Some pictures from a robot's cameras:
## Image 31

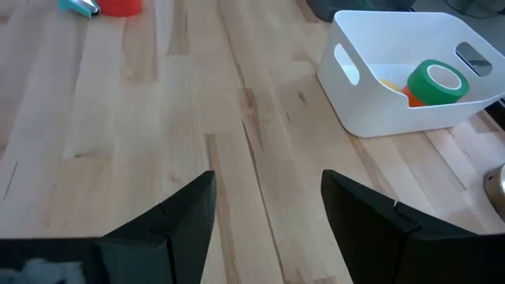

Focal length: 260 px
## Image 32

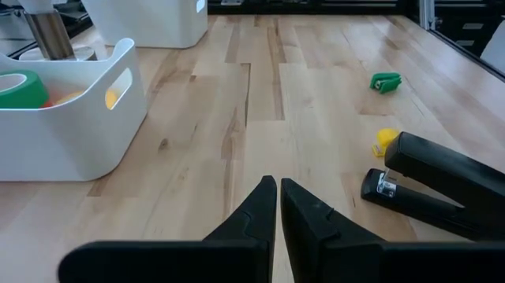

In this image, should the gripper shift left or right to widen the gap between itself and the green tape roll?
right

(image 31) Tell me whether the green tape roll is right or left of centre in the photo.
right

